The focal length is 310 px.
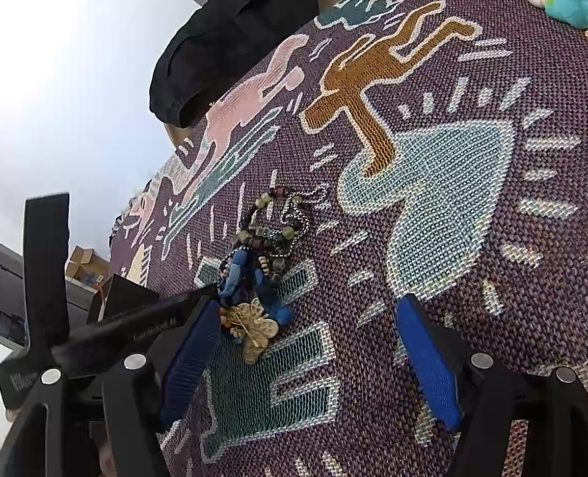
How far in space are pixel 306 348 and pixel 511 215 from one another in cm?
12.4

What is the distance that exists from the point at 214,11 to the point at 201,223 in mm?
530

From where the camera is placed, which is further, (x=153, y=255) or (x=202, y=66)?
(x=202, y=66)

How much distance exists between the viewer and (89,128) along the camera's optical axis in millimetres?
1563

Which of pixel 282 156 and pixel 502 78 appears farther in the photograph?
pixel 282 156

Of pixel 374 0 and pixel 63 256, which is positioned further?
pixel 374 0

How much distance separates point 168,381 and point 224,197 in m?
0.269

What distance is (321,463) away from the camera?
0.125 m

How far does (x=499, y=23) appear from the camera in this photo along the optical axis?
15.4cm

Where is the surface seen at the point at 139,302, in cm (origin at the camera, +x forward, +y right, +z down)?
(31.7, -17.3, 7.4)

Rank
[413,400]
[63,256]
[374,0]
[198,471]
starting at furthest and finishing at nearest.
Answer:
[374,0] > [198,471] > [63,256] > [413,400]

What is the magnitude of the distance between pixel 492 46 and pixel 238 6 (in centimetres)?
56.4

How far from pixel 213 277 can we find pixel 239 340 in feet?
0.264

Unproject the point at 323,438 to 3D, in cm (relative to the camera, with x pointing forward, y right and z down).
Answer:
(12.9, 1.3, 9.7)

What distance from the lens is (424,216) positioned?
5.86 inches

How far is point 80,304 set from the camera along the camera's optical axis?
96.01 inches

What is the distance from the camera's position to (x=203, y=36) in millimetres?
562

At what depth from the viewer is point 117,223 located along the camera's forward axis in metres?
1.962

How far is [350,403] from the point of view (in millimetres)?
130

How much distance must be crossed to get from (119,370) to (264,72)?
0.427 metres

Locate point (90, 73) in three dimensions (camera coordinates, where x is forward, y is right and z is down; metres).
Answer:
(1.321, -1.178, -0.913)

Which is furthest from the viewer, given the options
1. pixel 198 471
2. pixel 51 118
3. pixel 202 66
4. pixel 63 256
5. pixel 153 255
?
pixel 51 118

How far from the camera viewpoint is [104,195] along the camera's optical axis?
1.938m
